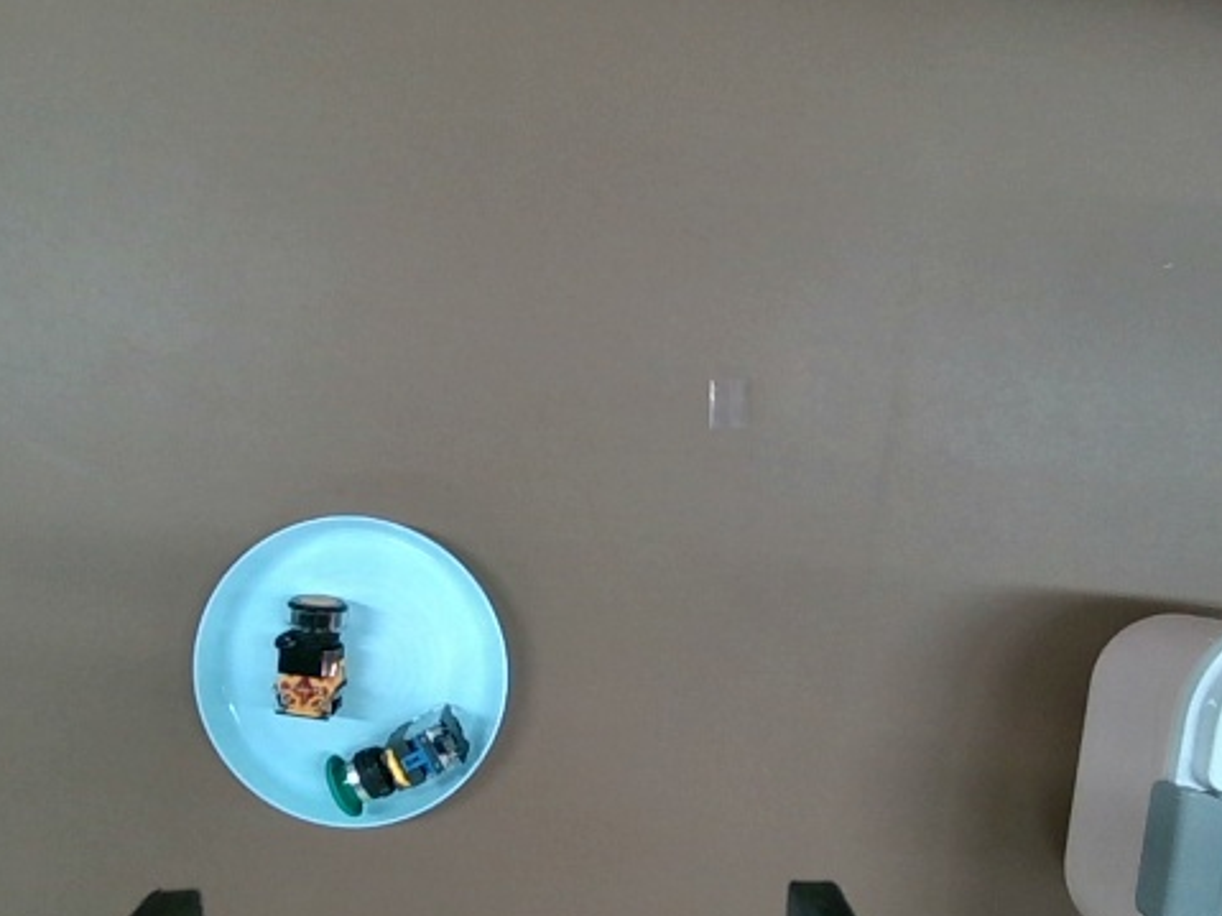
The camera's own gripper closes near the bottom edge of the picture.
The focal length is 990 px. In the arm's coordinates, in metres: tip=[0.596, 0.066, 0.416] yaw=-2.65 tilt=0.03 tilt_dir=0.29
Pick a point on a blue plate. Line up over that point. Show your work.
Blue plate: at (422, 636)
Spot straight below the gripper: (568, 579)
Gap right in the image ≈ -0.088 m
Gap up in the image ≈ -0.032 m
Image right, in the arm's axes = (cos(yaw), sin(yaw)) = (cos(-2.65), sin(-2.65)) = (-0.882, -0.472)
Image up, in the arm's axes = (-sin(yaw), cos(yaw)) = (0.472, -0.882)
Move = gap right × image right + gap up × image up = -0.088 × (-0.882, -0.472) + (-0.032) × (0.472, -0.882) = (0.063, 0.070) m
New position = tip + move = (0.596, 0.066) + (0.063, 0.070) = (0.659, 0.136) m
Length of the move = √(0.063² + 0.070²) = 0.094 m
Lined up before moving (within 0.02 m)? 0.094 ≥ 0.02, so no
